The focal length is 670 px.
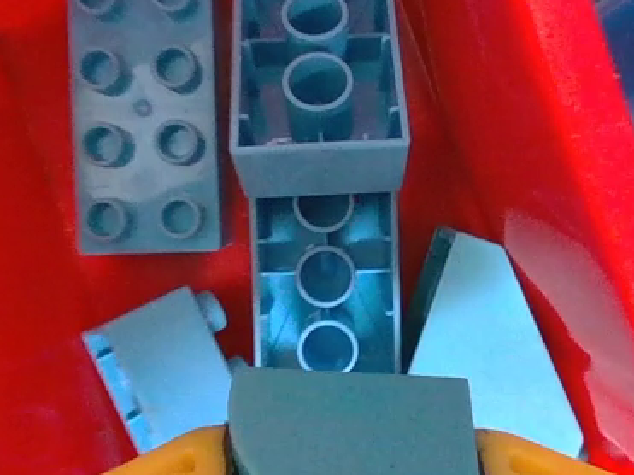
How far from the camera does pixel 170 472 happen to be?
0.08 meters

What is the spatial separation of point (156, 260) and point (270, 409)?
9.2 cm

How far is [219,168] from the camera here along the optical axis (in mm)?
148

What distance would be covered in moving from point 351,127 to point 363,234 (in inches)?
0.99

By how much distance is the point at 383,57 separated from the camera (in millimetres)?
129

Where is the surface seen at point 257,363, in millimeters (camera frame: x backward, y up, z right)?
(-143, -27, -13)

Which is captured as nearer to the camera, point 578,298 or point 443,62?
point 578,298

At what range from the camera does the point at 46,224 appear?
0.515 feet

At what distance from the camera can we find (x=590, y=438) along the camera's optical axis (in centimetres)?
13.3

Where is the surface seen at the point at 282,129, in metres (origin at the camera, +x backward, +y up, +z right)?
(-0.130, 0.021, -0.007)

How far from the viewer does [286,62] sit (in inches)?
5.20

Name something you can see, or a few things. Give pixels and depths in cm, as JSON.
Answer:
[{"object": "blue curved brick", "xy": [352, 469], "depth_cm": 7.2}, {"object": "red bin", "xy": [515, 86], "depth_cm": 10.0}]

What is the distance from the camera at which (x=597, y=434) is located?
0.425 feet

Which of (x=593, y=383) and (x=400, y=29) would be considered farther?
(x=400, y=29)

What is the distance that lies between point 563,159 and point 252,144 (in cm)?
6.0

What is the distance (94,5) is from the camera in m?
0.14

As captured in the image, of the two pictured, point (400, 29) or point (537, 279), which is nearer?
point (537, 279)
